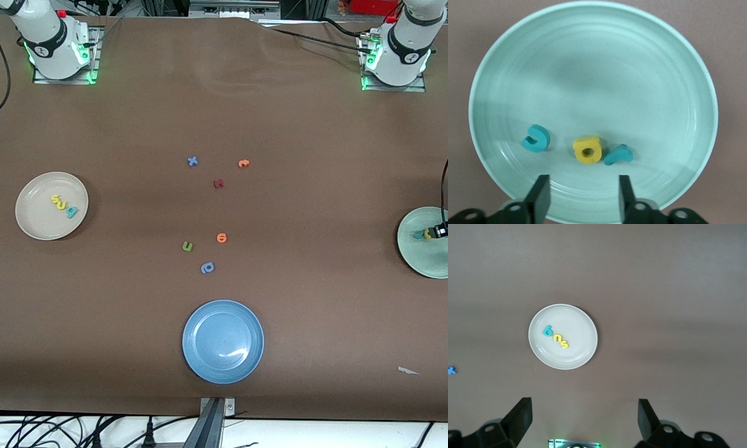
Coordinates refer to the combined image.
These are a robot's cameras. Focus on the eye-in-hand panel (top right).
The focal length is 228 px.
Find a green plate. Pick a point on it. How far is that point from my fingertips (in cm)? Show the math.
Where the fingertips would meet: pixel (583, 186), depth: about 16.4 cm
Green plate: pixel (596, 63), depth: about 18.5 cm
Forward = object depth - fingertip depth = 18.5 - 16.4 = 2.1 cm
Right of the fingertips: about 0.9 cm
Down from the fingertips: about -9.3 cm
Straight-line distance = sqrt(forward^2 + right^2 + down^2) = sqrt(2.1^2 + 0.9^2 + (-9.3)^2) = 9.6 cm
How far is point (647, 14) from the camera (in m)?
0.152
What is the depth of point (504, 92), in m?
0.188
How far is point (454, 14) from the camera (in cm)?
18.0
